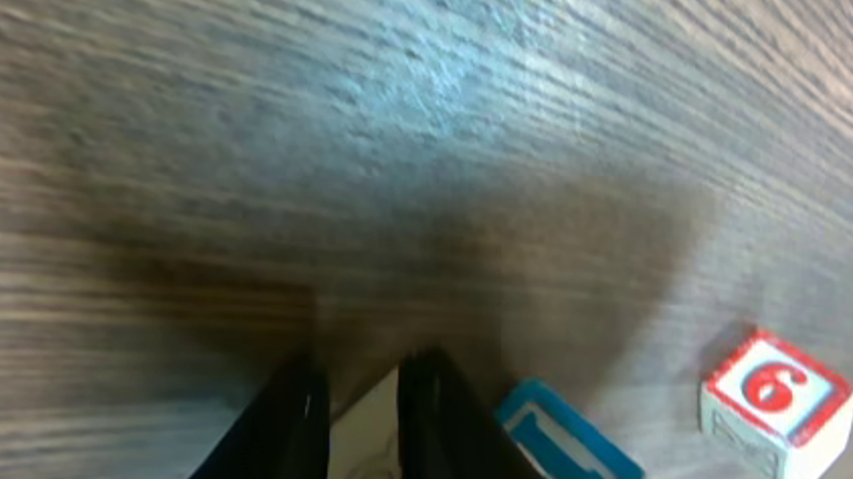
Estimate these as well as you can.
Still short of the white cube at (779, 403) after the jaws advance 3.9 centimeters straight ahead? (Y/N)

Y

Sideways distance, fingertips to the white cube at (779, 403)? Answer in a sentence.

Lining my fingers up with the white cube at (779, 403) takes a sideways move of 11.6 centimeters right.

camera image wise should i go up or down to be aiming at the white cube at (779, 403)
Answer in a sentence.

To aim directly at the white cube at (779, 403), the end effector must shift, in its own camera frame, down.

